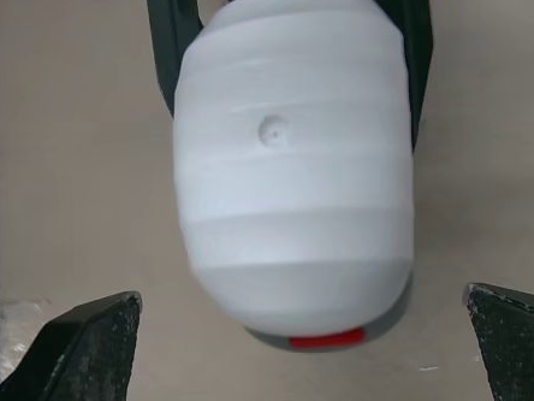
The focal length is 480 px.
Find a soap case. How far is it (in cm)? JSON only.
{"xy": [291, 172], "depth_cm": 10.2}
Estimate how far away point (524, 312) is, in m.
0.08
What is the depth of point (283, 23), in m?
0.11
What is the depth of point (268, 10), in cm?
10.9
